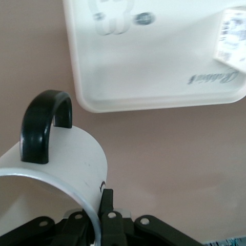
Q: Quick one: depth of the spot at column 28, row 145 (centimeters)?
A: Roughly 10.6 centimeters.
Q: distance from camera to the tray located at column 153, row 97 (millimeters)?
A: Roughly 353 millimeters.
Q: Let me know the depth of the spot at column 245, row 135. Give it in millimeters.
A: Roughly 444 millimeters.
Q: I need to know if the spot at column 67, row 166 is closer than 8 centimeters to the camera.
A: No.
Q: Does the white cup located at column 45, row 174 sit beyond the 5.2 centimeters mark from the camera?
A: Yes.
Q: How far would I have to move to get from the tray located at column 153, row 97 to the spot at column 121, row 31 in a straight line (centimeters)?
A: Roughly 12.3 centimeters.
